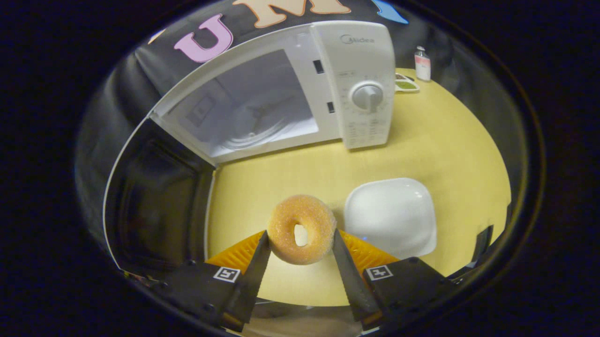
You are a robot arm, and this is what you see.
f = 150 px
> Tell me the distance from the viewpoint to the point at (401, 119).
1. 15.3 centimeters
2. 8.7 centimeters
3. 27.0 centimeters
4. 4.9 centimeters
3
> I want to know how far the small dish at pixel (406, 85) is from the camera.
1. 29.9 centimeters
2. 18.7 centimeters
1
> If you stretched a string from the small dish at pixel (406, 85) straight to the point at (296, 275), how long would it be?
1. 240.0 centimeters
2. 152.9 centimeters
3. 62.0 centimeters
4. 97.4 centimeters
3
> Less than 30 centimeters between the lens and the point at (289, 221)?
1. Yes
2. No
1
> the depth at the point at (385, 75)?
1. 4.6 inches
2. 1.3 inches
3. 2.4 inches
1
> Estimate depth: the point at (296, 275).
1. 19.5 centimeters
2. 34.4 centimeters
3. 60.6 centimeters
1
